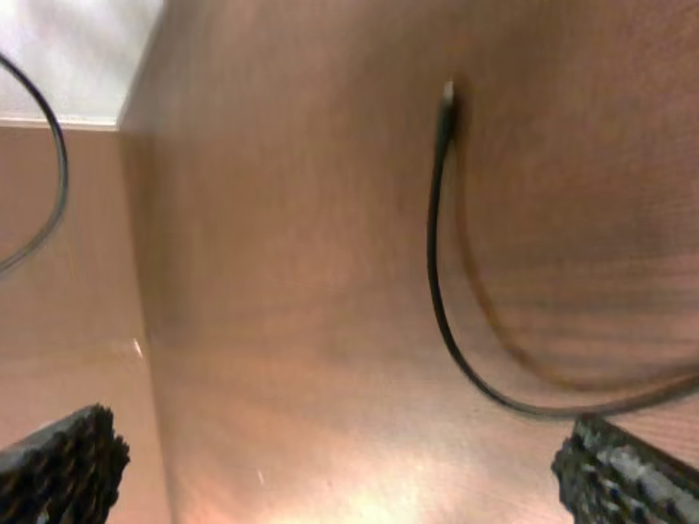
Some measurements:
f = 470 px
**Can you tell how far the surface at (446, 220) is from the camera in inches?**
approximately 9.3 inches

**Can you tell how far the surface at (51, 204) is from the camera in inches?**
approximately 31.6 inches

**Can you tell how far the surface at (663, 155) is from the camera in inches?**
approximately 6.1 inches

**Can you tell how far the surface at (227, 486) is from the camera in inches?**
approximately 21.7 inches

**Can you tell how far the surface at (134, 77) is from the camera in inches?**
approximately 29.1 inches

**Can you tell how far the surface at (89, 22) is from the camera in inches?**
approximately 23.1 inches

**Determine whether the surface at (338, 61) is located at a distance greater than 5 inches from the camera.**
yes

